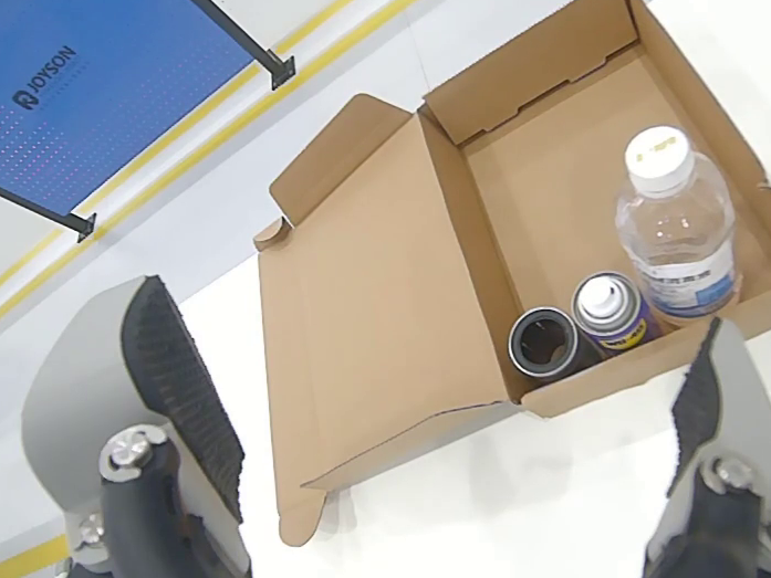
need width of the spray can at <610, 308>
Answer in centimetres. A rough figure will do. 4 cm
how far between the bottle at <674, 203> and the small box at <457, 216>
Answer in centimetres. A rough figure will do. 23 cm
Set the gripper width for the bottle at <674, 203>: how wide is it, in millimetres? 61 mm
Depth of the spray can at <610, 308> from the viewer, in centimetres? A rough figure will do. 32 cm
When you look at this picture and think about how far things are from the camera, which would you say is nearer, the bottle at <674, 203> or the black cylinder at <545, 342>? the bottle
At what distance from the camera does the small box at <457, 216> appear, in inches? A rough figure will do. 18 in
